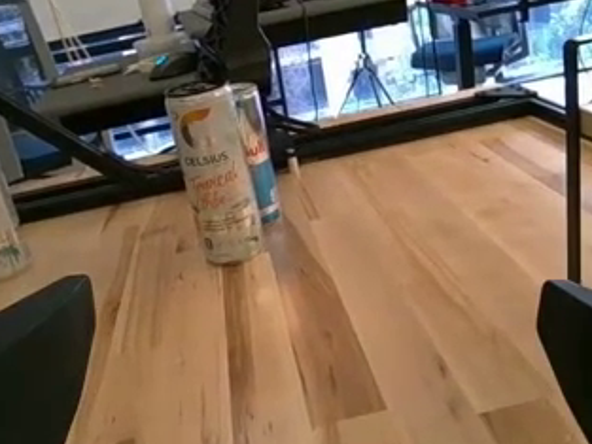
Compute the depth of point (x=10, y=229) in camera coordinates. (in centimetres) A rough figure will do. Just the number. 60
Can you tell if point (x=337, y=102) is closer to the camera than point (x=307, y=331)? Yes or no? no
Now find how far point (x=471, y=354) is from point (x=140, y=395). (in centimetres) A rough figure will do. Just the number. 21
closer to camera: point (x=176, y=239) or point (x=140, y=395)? point (x=140, y=395)
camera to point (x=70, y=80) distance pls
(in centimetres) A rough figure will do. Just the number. 137
